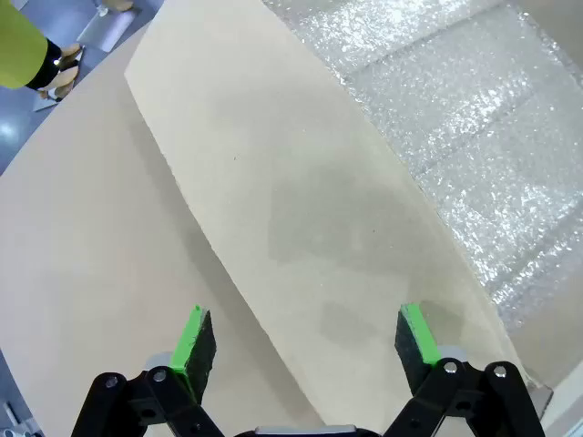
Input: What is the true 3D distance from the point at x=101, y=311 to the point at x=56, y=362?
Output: 0.102 m.
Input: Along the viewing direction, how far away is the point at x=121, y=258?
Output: 0.263 m.
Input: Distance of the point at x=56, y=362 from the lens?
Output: 0.266 m.
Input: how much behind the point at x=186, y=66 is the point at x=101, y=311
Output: 0.063 m.
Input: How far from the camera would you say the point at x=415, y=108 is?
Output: 0.229 m.
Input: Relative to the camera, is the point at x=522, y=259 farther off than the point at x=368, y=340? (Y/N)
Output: Y.
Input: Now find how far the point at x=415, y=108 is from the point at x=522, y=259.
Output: 0.141 m.
